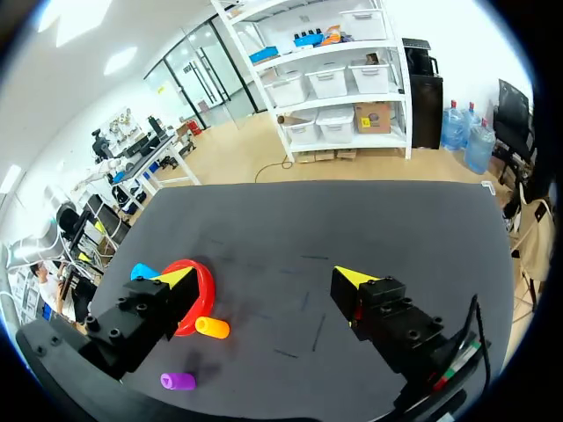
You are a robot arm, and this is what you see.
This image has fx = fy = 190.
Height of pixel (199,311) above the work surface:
19 mm
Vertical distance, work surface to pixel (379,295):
189 mm
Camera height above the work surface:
270 mm
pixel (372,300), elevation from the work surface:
189 mm
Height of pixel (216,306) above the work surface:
0 mm
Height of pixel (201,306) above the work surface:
20 mm
